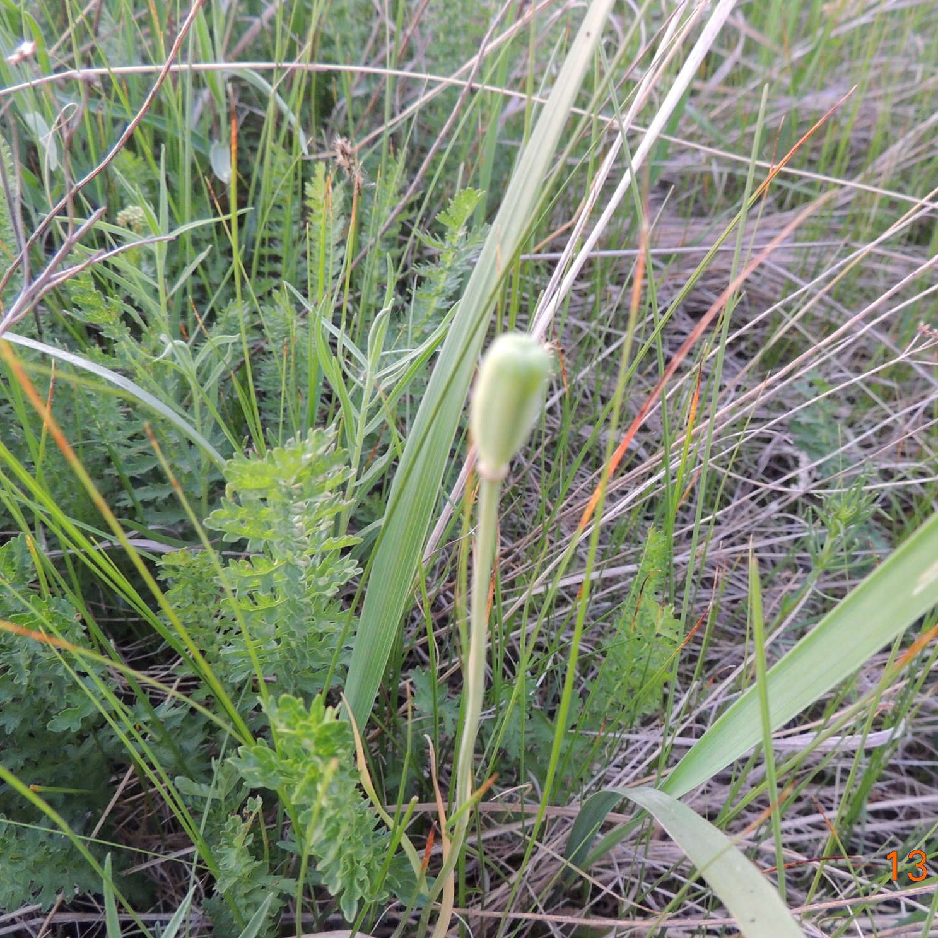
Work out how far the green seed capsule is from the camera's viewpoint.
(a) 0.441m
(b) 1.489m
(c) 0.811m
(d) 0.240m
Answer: d
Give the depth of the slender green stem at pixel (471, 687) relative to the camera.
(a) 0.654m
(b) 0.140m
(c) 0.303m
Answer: c
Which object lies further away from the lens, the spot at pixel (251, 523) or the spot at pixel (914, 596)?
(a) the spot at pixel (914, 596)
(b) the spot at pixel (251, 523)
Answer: b
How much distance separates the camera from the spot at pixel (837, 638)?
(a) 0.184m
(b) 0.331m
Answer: b
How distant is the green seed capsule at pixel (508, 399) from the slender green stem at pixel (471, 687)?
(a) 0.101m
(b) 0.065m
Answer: a
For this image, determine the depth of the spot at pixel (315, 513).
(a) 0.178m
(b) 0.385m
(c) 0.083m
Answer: b
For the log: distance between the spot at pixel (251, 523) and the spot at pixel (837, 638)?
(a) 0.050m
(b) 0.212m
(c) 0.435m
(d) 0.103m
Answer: b
